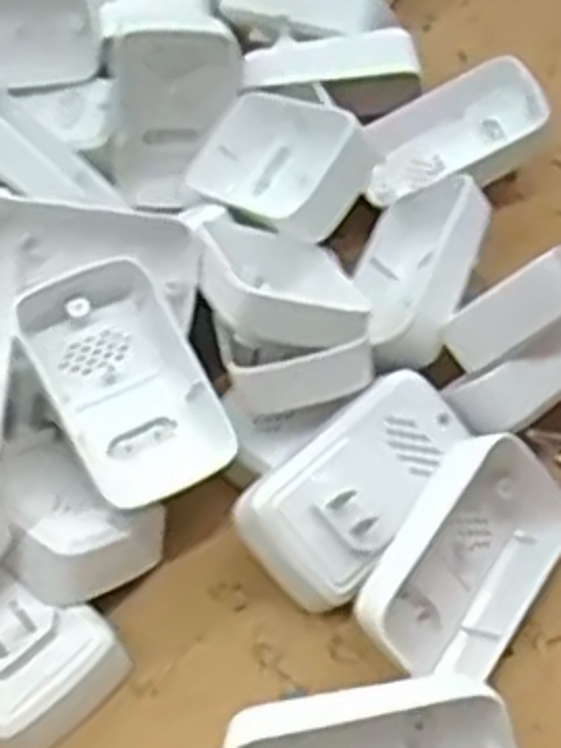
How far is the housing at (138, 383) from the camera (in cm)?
47.6
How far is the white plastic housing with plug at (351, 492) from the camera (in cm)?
45.8
